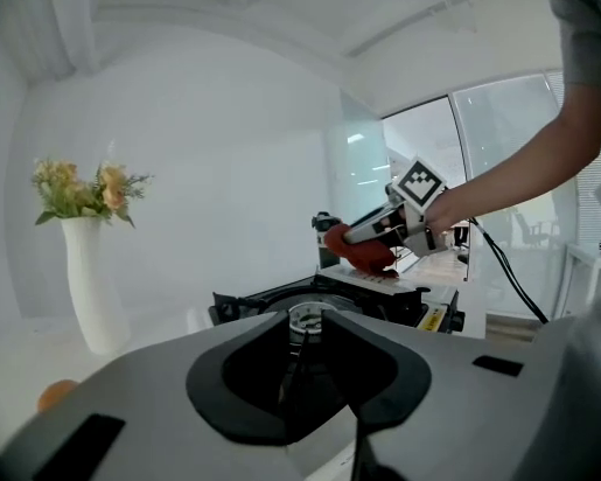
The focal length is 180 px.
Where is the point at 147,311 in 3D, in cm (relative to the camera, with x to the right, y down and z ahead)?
(-78.5, 38.0, 72.3)

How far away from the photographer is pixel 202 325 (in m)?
0.200

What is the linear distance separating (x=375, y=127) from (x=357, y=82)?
0.838m

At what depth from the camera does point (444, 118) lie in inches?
60.27

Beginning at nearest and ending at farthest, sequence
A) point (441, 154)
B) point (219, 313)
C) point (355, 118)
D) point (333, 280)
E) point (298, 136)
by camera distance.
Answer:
point (219, 313)
point (333, 280)
point (298, 136)
point (355, 118)
point (441, 154)

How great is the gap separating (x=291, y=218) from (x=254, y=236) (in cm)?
28.6

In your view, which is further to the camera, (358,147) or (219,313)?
(358,147)

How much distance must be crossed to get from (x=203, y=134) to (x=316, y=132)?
2.886 ft

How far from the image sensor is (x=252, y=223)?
104.8 centimetres

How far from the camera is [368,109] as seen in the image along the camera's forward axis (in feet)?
5.504

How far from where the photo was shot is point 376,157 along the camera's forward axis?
5.753ft

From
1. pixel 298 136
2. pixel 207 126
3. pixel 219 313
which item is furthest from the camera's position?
pixel 298 136

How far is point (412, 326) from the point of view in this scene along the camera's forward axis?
161mm

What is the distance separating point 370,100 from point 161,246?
8.775 feet

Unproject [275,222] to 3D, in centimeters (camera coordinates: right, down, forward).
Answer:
(-16.1, -11.7, 113.9)

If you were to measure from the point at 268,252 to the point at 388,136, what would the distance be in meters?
2.334

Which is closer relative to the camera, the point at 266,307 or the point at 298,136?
the point at 266,307

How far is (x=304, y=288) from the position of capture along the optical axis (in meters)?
0.281

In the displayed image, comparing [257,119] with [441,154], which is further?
[441,154]

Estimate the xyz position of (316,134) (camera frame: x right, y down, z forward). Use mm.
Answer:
(132, -864, 1289)

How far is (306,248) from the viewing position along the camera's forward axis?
1.291 metres

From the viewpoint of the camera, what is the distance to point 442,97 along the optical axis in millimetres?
1237

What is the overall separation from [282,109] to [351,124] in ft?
2.626
